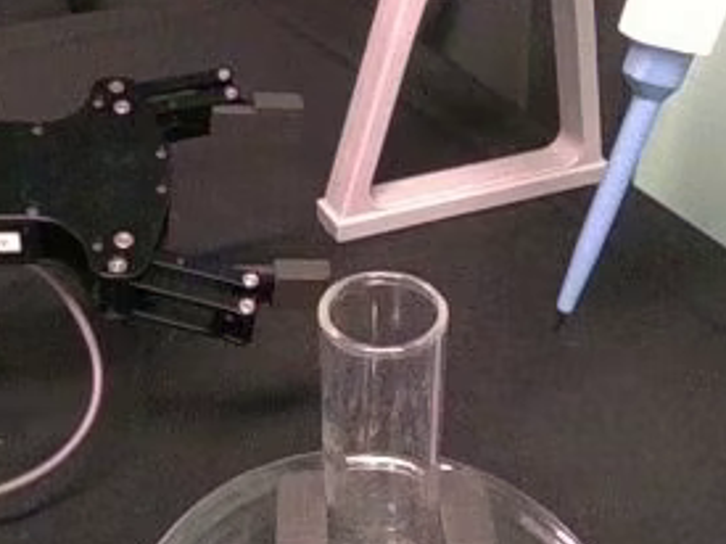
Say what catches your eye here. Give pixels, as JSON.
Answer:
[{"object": "test tube", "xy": [381, 402]}]

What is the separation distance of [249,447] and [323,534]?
25.7 cm

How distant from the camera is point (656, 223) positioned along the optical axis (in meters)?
0.55

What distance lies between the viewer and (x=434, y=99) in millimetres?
649

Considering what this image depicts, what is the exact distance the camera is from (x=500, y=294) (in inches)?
19.31

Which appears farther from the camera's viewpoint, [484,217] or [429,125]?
[429,125]

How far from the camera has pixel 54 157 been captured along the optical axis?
13.35 inches

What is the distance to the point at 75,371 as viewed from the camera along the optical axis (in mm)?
426

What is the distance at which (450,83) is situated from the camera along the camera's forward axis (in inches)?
26.44

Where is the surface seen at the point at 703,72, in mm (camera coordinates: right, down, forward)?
(292, -173, 901)

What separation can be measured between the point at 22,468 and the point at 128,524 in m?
0.05

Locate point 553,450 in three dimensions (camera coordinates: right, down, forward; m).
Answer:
(0.072, 0.067, 0.410)

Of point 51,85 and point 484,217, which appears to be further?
point 51,85

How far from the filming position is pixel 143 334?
449 millimetres

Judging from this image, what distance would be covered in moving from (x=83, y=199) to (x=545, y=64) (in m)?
0.61

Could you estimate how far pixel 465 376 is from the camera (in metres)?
0.44

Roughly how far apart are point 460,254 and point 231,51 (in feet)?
0.89
